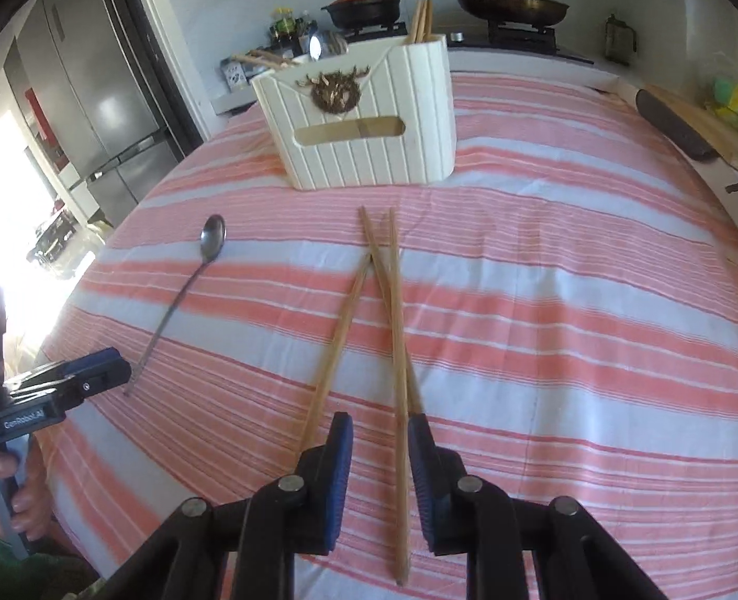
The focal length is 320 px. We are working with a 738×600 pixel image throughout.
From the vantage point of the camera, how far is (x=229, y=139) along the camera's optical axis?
510 mm

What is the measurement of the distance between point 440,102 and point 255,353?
225 mm

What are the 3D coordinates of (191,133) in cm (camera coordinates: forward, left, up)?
(75.8, 52.3, 50.9)

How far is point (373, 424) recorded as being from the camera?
14.6 centimetres

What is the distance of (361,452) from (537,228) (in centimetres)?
18.9

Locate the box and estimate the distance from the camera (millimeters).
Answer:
[366, 126], 232 millimeters

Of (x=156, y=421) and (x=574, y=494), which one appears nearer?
(x=574, y=494)

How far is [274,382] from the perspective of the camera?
172 millimetres

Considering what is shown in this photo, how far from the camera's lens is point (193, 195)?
38.1 centimetres

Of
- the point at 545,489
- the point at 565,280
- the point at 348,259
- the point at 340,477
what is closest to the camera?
the point at 340,477

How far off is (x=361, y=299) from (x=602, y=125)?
43.4cm

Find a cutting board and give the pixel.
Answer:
(717, 131)

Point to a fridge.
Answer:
(94,105)

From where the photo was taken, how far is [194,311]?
227mm

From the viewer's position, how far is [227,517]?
0.06 meters

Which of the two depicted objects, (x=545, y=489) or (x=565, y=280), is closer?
(x=545, y=489)

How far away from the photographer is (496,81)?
0.48 metres

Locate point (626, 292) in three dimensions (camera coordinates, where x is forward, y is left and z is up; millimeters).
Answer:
(158, -164, 10)

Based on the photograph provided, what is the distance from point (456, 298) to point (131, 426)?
23.9 cm

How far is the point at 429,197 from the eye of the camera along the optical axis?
0.818ft
